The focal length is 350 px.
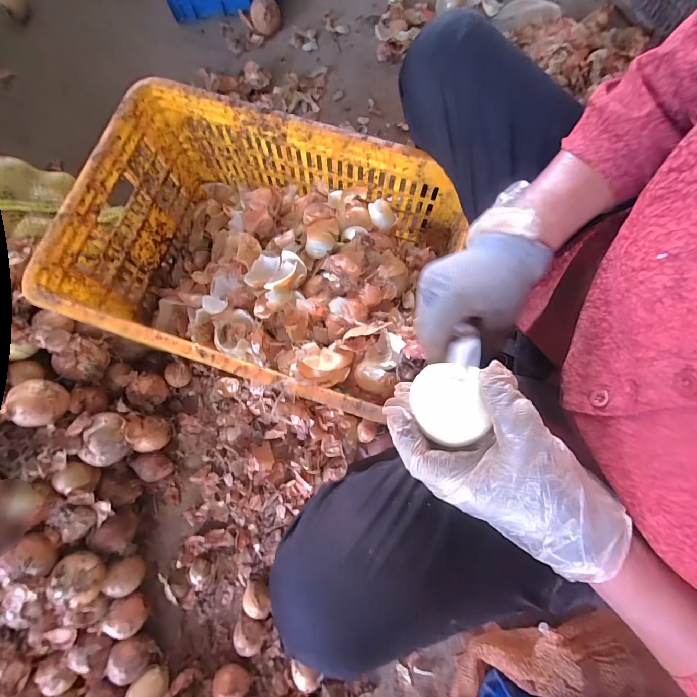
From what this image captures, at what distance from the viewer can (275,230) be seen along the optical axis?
1.846 ft

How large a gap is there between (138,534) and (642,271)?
2.488 ft

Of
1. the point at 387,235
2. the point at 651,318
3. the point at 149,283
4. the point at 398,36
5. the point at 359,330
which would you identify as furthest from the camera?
the point at 398,36

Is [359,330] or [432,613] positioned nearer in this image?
[432,613]

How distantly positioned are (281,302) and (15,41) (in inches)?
39.39

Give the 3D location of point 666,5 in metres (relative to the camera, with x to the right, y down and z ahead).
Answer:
(0.756, -0.815, 0.828)

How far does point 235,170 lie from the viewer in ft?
1.992

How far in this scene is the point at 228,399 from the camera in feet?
2.173

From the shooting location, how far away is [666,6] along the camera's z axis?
32.64 inches

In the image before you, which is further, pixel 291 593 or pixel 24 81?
pixel 24 81

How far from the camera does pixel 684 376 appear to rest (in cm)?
17.5

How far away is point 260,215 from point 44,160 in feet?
3.255

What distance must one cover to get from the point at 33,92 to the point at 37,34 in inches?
5.12

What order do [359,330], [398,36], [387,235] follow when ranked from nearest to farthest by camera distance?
[359,330]
[387,235]
[398,36]

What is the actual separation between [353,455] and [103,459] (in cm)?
40.6

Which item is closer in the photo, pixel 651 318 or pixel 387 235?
pixel 651 318

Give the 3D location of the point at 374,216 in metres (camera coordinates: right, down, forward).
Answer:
(0.039, -0.198, 0.521)

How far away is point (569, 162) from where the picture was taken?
279 mm

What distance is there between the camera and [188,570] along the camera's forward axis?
0.597m

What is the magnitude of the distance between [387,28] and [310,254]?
28.23 inches

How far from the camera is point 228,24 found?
821 millimetres

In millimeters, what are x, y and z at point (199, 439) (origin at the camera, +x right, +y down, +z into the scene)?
(-283, 172, 660)

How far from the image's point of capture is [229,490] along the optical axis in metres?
0.612
